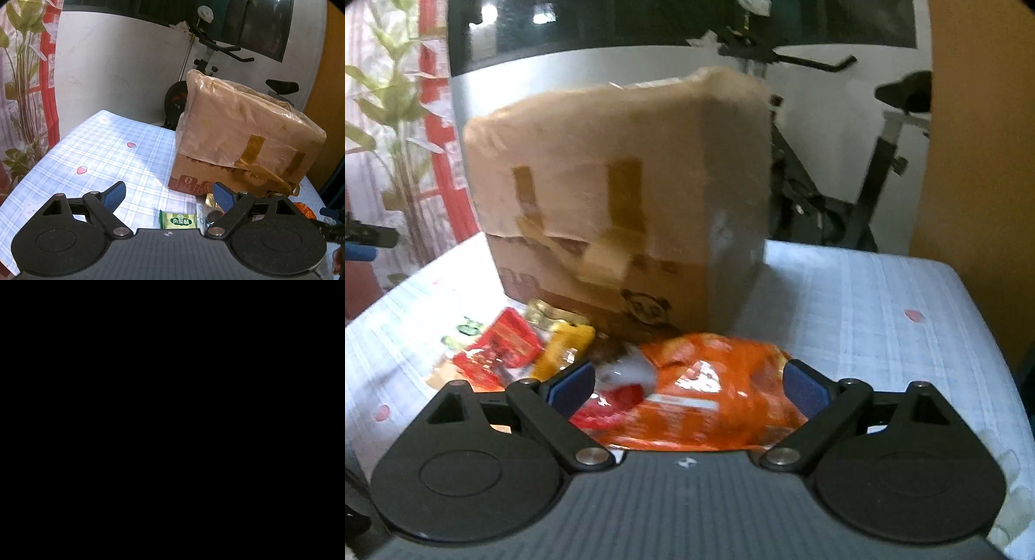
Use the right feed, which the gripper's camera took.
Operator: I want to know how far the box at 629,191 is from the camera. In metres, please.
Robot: Somewhere near 0.214 m.
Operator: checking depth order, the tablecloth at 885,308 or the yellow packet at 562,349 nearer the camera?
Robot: That's the yellow packet.
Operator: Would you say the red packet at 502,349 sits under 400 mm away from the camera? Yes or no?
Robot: yes
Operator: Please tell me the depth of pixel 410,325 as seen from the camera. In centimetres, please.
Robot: 33.4 cm from the camera.
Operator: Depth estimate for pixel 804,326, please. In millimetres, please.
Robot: Close to 309 mm.
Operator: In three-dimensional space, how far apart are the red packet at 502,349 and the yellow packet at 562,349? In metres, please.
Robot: Looks like 0.058 m.
